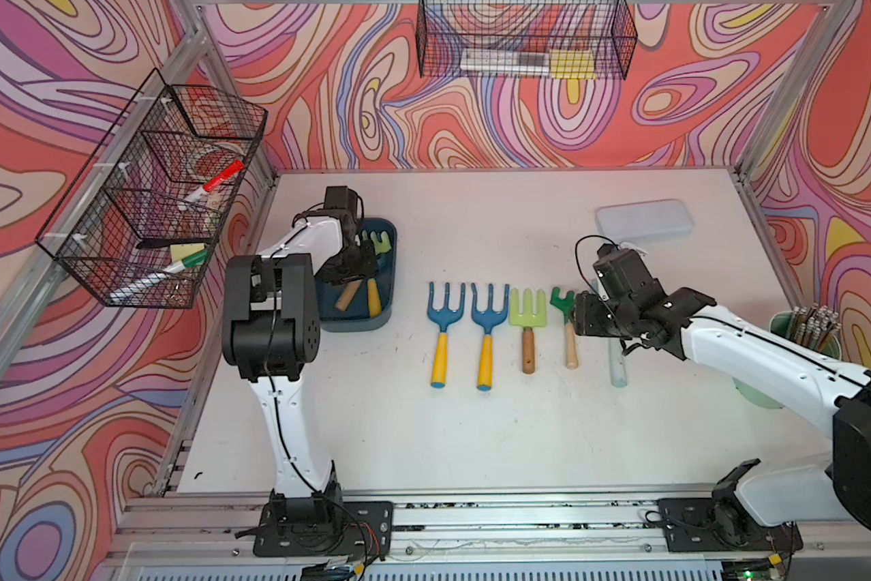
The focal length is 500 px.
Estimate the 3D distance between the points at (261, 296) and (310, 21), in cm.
60.9
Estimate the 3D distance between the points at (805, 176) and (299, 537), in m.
1.127
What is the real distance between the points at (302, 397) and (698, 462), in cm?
64.9
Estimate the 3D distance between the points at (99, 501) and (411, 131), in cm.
86.0
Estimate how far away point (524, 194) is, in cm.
126.4
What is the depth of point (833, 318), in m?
0.770
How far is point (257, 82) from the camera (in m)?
1.065
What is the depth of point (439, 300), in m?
1.000
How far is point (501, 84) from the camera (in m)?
1.098
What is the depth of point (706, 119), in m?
1.166
